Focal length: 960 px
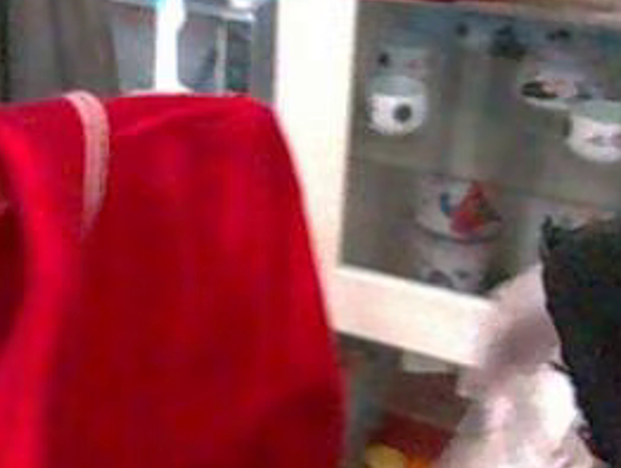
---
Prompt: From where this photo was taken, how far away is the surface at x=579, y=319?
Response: 10.4 centimetres.

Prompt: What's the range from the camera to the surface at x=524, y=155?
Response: 89.1 centimetres.

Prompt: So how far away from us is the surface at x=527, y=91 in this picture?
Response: 89.1 centimetres.

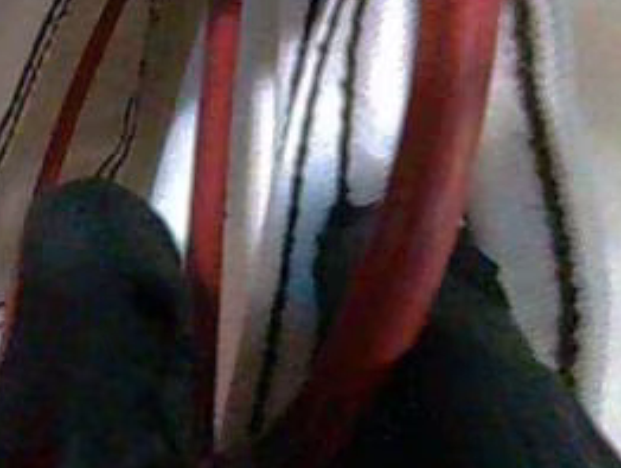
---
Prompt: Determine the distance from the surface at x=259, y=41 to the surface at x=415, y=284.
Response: 3.5 centimetres.

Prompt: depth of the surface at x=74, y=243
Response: 7.8 centimetres.

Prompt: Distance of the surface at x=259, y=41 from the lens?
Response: 9.4 centimetres.

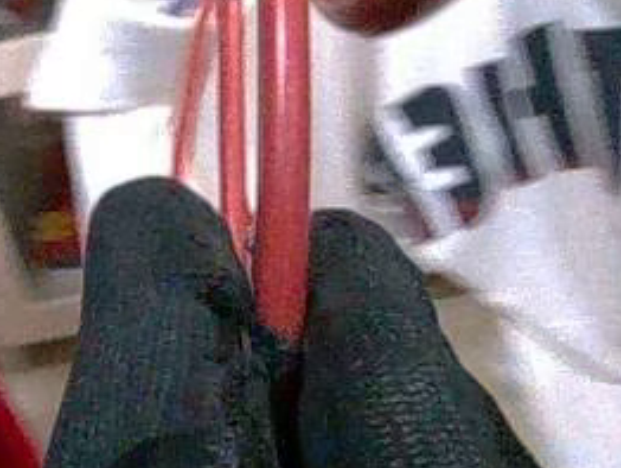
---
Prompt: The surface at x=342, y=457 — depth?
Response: 6.7 centimetres.

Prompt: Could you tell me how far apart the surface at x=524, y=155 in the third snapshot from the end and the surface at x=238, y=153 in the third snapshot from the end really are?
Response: 62.2 centimetres.

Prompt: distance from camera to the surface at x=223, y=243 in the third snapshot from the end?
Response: 30.2 centimetres.

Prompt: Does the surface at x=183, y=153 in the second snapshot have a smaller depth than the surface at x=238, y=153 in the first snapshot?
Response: Yep.

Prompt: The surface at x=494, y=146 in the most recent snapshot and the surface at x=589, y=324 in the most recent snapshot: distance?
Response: 12.6 centimetres.

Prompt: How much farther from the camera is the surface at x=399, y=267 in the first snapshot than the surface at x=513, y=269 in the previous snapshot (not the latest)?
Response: 81.3 centimetres.

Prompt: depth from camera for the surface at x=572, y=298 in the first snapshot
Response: 10.5 centimetres.

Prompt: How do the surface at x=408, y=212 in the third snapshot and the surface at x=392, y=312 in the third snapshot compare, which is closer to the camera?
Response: The surface at x=392, y=312 in the third snapshot.

